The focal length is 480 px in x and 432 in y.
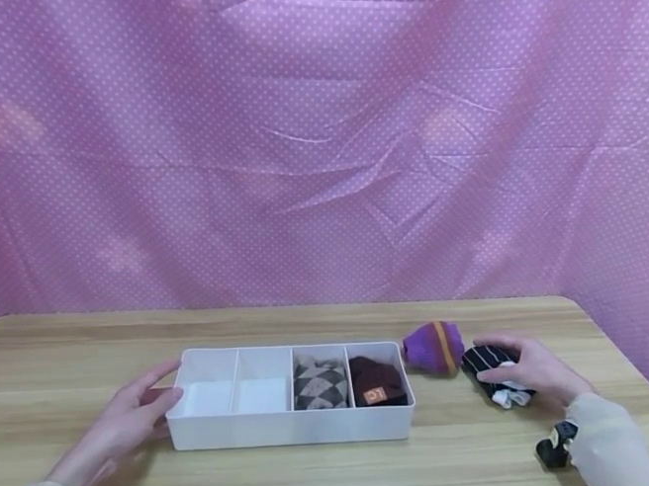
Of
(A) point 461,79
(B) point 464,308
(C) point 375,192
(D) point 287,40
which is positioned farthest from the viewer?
(B) point 464,308

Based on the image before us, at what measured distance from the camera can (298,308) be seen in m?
0.838

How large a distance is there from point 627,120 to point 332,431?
642 millimetres

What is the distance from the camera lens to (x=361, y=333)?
739 mm

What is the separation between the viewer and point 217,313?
0.815 m

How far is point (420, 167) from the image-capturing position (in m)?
0.721

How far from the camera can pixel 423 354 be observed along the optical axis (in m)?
0.674

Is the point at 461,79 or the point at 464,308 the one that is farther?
the point at 464,308

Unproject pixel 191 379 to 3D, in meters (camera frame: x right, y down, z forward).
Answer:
(-0.183, 0.209, 0.663)

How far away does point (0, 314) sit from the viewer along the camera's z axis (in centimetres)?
80.3

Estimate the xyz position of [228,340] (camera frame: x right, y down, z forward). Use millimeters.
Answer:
(-146, 165, 732)

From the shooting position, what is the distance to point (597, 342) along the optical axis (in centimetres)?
74.9

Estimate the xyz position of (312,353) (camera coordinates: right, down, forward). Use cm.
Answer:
(-1.6, 16.8, 66.1)

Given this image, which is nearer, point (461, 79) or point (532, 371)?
point (532, 371)

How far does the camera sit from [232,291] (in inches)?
32.25

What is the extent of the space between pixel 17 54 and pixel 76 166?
0.548 feet

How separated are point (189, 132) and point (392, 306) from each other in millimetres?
468

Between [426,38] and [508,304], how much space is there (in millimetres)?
515

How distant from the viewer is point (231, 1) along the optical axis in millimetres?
553

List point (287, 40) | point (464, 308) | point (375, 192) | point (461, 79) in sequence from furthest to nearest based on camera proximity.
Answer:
point (464, 308), point (375, 192), point (461, 79), point (287, 40)

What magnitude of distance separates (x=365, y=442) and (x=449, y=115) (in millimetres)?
506

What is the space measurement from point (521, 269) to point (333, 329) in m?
0.354
